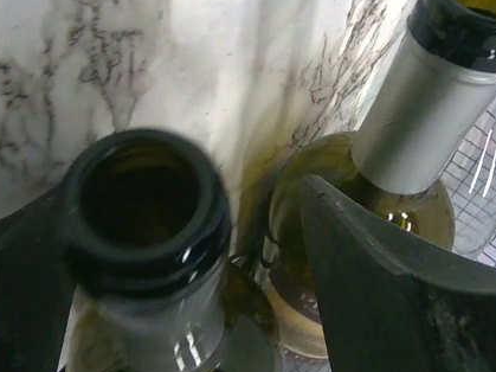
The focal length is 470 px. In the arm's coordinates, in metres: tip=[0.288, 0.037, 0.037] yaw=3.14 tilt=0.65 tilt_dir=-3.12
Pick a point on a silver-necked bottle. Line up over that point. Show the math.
Silver-necked bottle: pixel (436, 87)
Spot straight below the gripper: (154, 139)
Error right in the image ≈ 0.051 m
Error up in the image ≈ 0.041 m
Image right, in the arm's axes = (cos(yaw), sin(yaw)) = (cos(3.14), sin(3.14)) = (-1.000, 0.002)
Image up, in the arm's axes = (-sin(yaw), cos(yaw)) = (-0.002, -1.000)
Move = error right * image right + error up * image up = 0.051 * (-1.000, 0.002) + 0.041 * (-0.002, -1.000) = (-0.051, -0.041) m
New position = tip + move = (0.288, 0.037) + (-0.051, -0.041) = (0.237, -0.004) m
Length of the move = sqrt((-0.051)^2 + (-0.041)^2) = 0.065 m
Lined up before moving (within 0.02 m)? 0.065 >= 0.02, so no
